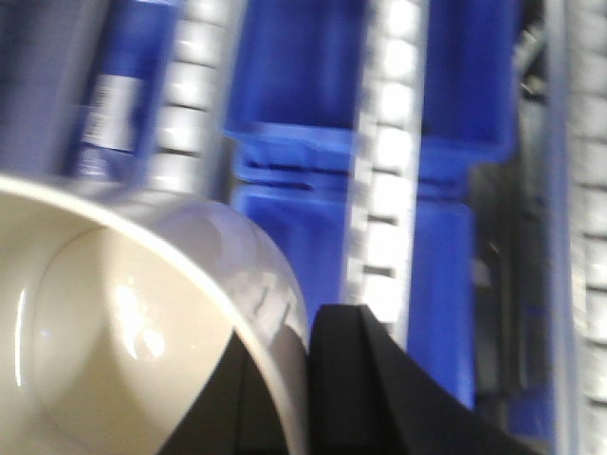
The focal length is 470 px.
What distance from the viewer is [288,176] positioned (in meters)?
0.757

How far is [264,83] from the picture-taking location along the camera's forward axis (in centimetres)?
75.4

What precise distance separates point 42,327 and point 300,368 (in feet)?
0.328

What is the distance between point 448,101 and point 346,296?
500 millimetres

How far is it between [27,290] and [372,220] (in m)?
0.220

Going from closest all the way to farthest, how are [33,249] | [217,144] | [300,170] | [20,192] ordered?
1. [20,192]
2. [33,249]
3. [217,144]
4. [300,170]

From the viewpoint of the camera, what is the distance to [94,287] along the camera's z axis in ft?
0.509

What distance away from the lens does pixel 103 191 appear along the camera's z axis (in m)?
0.092

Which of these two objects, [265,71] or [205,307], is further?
[265,71]

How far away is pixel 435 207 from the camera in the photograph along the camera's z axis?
2.344ft

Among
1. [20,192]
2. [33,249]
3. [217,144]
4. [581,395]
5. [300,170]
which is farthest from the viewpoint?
[300,170]

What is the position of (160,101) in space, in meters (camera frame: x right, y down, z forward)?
(-0.111, -0.085, 0.358)

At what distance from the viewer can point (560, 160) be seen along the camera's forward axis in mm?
340

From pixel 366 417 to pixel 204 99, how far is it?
0.934ft

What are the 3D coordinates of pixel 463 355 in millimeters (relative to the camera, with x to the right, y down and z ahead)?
(213, 193, 639)

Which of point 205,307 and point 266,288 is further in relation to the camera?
point 205,307

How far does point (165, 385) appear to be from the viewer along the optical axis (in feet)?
0.506

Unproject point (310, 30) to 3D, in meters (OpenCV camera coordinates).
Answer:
(0.008, -0.306, 0.786)

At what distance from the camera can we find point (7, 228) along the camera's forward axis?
0.429 ft

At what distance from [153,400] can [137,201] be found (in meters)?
0.090

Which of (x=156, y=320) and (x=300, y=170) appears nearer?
(x=156, y=320)

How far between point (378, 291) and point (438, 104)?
1.645 ft

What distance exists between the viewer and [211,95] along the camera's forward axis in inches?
13.12
